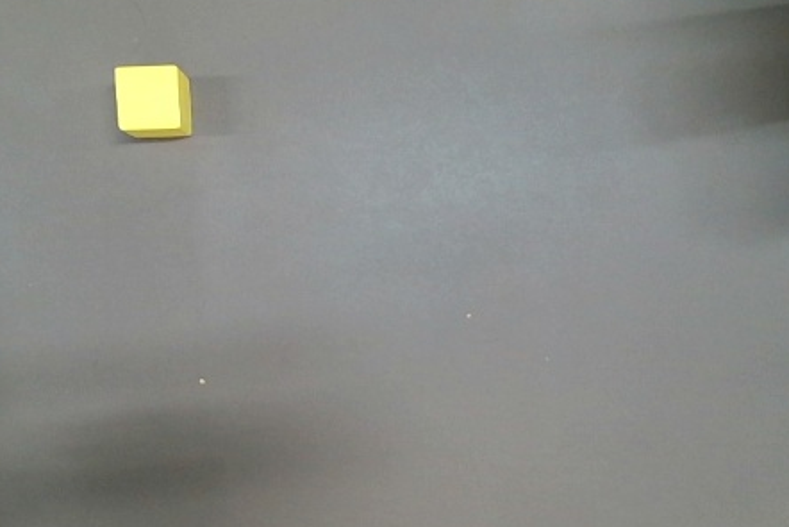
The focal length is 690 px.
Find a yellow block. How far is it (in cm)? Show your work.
Position in the image: (154, 102)
Edges: (117, 103), (190, 99)
Size in pixels = √((190 - 117)² + (103 - 99)²) = 73 px
Actual size ≈ 5.6 cm
Depth = focal length · actual size / size in pixels = 690 · 5.6 / 73 = 52.9 cm
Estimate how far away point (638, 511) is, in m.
0.641
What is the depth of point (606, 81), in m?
0.596
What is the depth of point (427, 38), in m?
0.588
